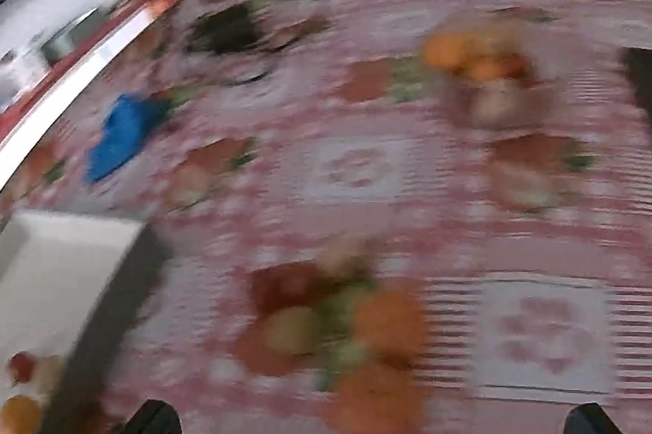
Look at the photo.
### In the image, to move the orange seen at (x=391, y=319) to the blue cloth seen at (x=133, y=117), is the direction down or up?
up

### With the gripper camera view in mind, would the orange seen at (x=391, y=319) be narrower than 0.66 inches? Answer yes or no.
no

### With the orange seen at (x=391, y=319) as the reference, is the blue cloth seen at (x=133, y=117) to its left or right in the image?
left

